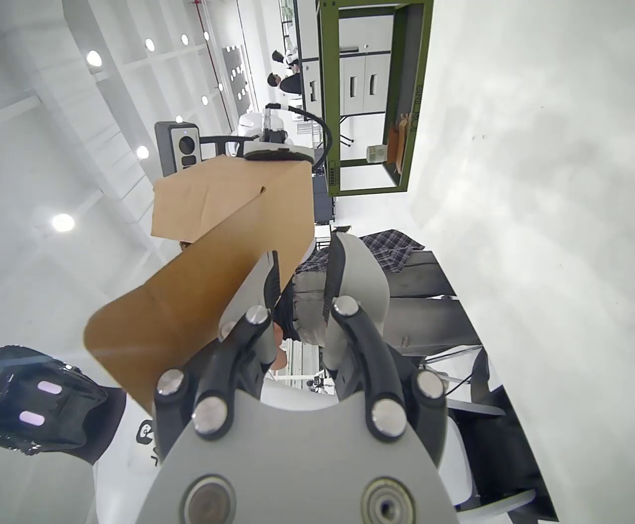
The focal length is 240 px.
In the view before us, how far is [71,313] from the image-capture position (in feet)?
10.703

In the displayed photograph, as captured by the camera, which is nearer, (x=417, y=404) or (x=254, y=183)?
(x=417, y=404)

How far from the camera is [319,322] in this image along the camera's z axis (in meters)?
0.757

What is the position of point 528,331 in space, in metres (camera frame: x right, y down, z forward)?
(0.262, 0.098, 0.257)

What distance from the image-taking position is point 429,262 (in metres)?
0.771

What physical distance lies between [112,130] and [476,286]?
547.9cm

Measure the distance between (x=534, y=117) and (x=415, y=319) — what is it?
62.7 centimetres

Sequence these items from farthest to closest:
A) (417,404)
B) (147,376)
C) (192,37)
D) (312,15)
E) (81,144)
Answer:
1. (192,37)
2. (81,144)
3. (312,15)
4. (147,376)
5. (417,404)

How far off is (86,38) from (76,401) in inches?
235.46

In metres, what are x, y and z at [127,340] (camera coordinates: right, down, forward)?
(-0.063, 0.032, 0.079)

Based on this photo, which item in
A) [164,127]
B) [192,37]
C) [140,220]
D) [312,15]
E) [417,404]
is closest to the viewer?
[417,404]

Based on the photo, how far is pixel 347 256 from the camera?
10.0 cm

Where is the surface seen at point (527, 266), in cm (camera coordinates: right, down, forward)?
(25.4, 2.1, 25.4)

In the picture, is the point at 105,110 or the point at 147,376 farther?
the point at 105,110

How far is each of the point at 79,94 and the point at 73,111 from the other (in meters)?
0.333

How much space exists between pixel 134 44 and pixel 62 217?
344.1 cm

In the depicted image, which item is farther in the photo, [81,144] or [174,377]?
[81,144]

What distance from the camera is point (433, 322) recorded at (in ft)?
2.366

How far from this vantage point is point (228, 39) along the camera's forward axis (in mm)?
5486

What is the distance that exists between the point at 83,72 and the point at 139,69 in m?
0.988

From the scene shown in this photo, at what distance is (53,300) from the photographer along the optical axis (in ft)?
10.119

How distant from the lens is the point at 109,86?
12.536ft

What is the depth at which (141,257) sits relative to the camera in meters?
4.227
